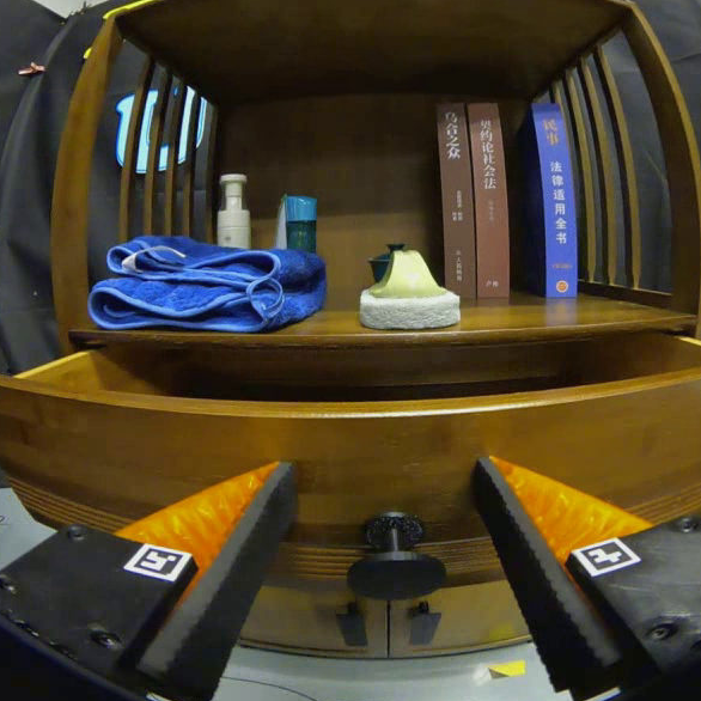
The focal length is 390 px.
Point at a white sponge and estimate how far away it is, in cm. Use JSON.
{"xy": [409, 309], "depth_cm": 27.0}
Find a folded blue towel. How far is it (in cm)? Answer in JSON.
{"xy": [207, 286], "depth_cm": 26.7}
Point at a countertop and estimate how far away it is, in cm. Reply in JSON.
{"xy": [543, 321], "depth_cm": 27.4}
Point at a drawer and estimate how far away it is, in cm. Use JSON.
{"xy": [386, 439], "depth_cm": 13.6}
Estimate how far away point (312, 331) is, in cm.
26.9
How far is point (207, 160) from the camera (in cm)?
53.2
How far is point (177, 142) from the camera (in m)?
0.41
